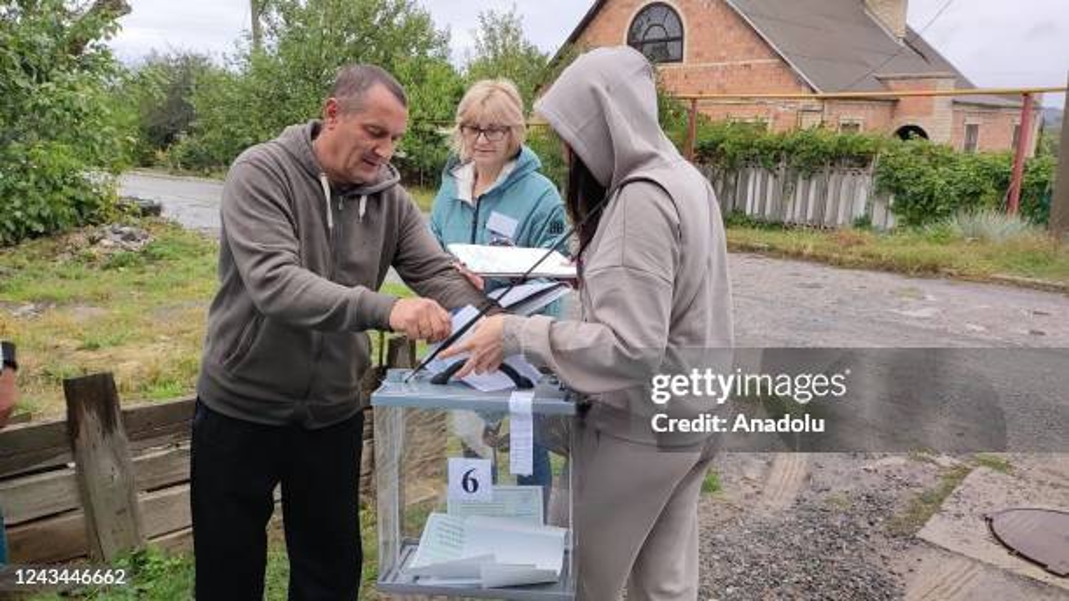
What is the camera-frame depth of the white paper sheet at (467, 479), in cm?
185.4
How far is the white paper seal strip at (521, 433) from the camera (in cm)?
174.7
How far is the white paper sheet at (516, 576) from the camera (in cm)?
177.9
